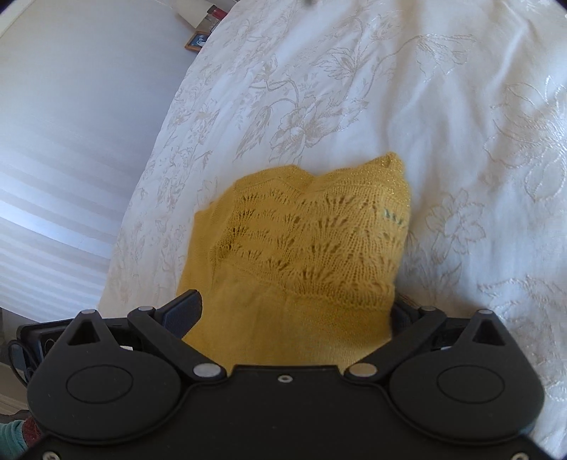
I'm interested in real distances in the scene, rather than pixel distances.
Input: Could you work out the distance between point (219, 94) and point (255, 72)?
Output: Estimated: 11.7 cm.
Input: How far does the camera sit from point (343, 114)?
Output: The depth is 17.9 cm.
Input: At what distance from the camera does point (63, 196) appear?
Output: Point (63, 196) sits about 99.5 cm away.
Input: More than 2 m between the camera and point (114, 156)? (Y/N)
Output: N.
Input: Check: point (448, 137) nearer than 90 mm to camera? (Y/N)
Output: N.
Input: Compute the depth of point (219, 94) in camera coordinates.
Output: Close to 42.4 cm.
